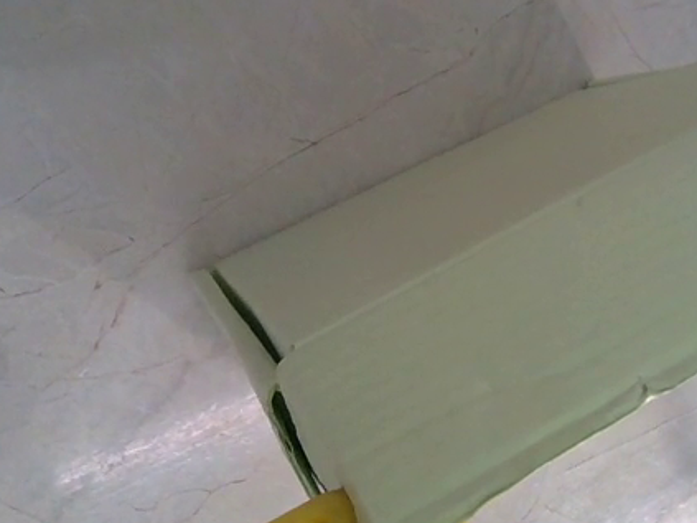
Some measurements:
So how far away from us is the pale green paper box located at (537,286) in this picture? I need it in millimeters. The pale green paper box located at (537,286) sits about 97mm away.
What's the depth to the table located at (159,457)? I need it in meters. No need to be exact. It's 0.21m away.
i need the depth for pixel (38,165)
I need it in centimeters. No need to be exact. 18cm.
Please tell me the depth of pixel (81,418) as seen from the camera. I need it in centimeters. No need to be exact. I'd say 20cm.
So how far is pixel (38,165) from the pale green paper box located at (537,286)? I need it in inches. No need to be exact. Estimated: 6in.
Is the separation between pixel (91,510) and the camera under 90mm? no
